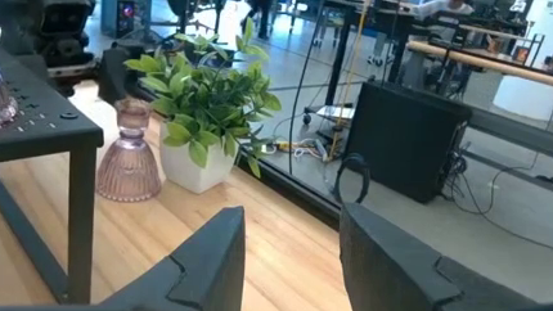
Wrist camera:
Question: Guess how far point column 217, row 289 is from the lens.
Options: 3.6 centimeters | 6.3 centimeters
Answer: 6.3 centimeters

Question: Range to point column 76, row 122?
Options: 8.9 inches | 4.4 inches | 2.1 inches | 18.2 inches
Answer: 8.9 inches

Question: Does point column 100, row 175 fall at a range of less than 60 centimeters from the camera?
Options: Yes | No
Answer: Yes

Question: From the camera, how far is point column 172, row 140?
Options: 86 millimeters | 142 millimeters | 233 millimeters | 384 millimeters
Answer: 384 millimeters

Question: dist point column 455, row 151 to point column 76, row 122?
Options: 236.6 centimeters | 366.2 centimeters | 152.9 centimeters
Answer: 236.6 centimeters

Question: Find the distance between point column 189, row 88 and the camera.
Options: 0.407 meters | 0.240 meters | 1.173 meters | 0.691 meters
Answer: 0.407 meters

